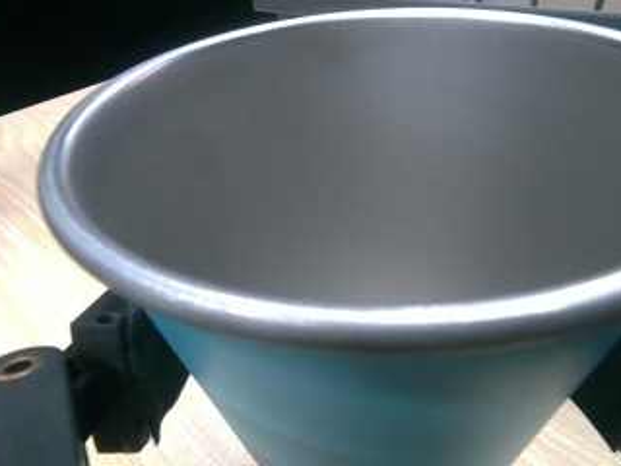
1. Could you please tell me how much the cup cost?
I can't tell the cup's price from this photo.
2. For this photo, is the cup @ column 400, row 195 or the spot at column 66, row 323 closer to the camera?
the cup @ column 400, row 195
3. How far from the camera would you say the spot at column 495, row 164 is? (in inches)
roughly 3.4 inches
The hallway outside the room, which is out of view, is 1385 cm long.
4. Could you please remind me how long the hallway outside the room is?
The hallway outside the room is 1385 cm long.
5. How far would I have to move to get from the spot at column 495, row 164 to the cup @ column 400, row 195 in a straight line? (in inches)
roughly 0.8 inches
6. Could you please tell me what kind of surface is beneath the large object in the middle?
A light wood-grain surface.
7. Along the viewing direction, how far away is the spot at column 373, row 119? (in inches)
roughly 3.7 inches
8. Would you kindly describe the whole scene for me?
A blue cup with a shiny metallic rim and a grey interior fills most of the view. Black gripper parts are visible at the lower left and right edges, with a pale wood-grain surface below. The upper left background is very dark, and part of a grey object shows along the top right.
